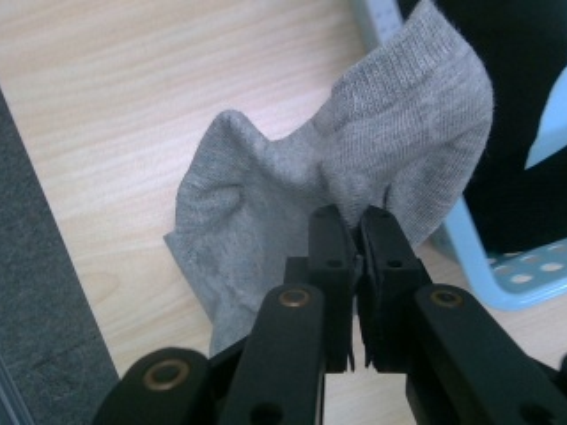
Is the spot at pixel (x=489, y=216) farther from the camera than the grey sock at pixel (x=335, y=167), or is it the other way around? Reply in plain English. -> That's the spot at pixel (x=489, y=216).
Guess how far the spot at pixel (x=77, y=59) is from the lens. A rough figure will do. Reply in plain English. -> Around 233 mm.
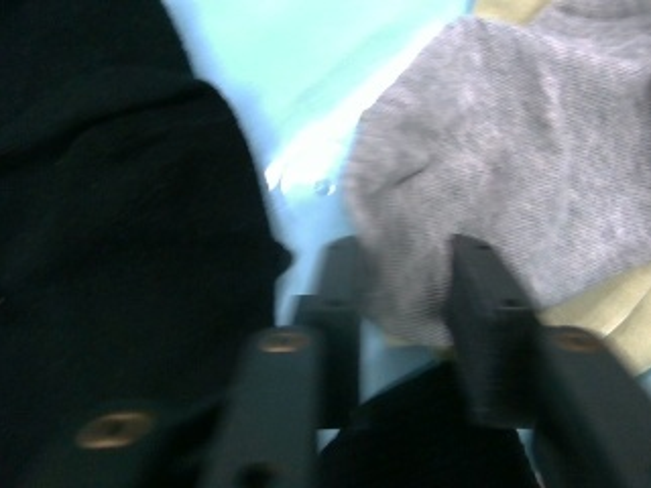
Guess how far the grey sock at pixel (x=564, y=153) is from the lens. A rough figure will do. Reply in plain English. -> Around 108 mm.
